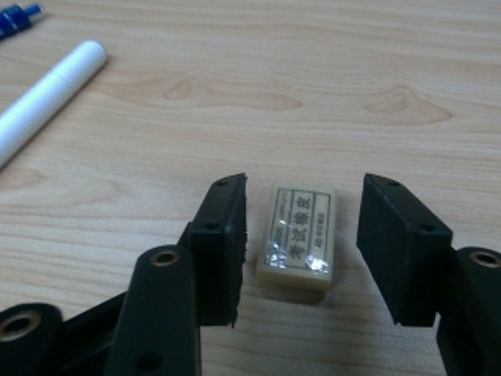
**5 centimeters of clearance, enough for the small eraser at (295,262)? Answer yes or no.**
Yes

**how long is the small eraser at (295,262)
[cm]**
3.3 centimeters

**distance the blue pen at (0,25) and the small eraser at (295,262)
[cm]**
20.5 centimeters

